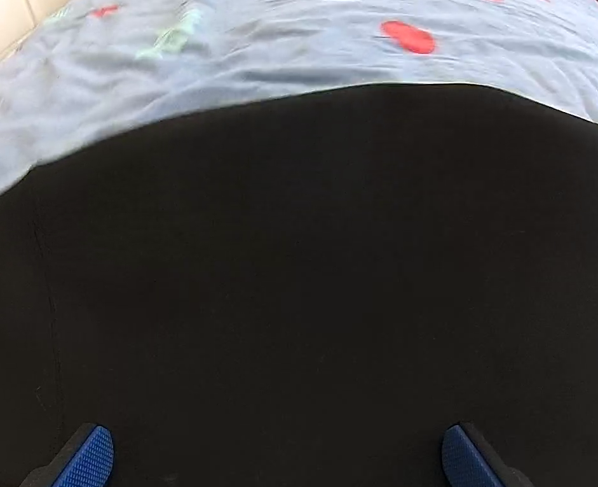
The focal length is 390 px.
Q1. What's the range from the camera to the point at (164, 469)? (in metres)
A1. Approx. 0.105m.

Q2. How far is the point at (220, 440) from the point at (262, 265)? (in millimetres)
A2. Approx. 63mm.

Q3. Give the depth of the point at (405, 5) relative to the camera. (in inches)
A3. Approx. 12.3in.

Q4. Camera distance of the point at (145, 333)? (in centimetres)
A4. Approx. 13.2cm.

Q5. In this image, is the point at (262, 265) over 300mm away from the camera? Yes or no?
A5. No.

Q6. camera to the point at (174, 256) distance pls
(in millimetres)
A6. Approx. 147mm.

